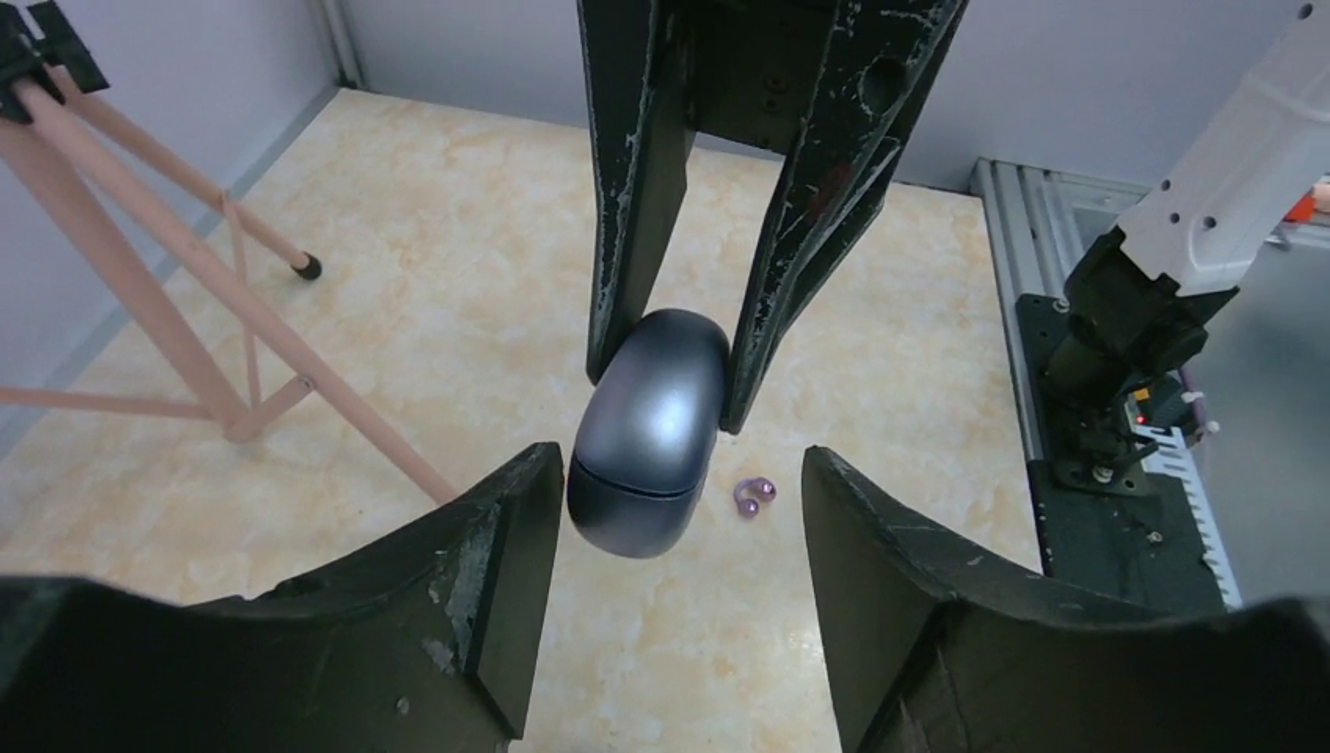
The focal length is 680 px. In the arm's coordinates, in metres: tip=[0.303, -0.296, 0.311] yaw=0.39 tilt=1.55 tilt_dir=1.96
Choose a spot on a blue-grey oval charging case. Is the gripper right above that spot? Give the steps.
Blue-grey oval charging case: pixel (643, 443)
Where the gripper would land: (675, 464)
Offset right in the image ≈ -0.006 m
Offset up in the image ≈ -0.007 m (as if seen from straight overhead; perspective puts the point's pixel above the landing spot)
Image right, in the arm's axes = (cos(yaw), sin(yaw)) = (cos(0.39), sin(0.39)) = (0.925, 0.380)
Image up, in the arm's axes = (-sin(yaw), cos(yaw)) = (-0.380, 0.925)
Move = offset right × image right + offset up × image up = -0.006 × (0.925, 0.380) + (-0.007) × (-0.380, 0.925) = (-0.003, -0.009) m
New position = tip + move = (0.303, -0.296) + (-0.003, -0.009) = (0.300, -0.305) m
Length of the move = √((-0.003)² + (-0.009)²) = 0.009 m
Lined up (within 0.02 m)? 0.009 < 0.02, so yes
